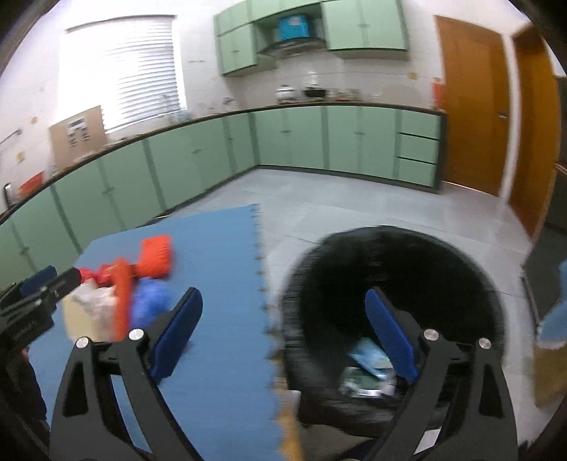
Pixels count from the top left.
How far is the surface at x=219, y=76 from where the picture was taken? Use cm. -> About 224.6 cm.
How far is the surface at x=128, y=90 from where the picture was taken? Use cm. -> About 139.8 cm.
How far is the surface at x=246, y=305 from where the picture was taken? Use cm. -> About 28.0 cm.
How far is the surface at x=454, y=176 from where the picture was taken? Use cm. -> About 181.8 cm.
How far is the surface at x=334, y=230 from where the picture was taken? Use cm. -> About 132.7 cm.
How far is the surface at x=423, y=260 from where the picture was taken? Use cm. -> About 33.4 cm.
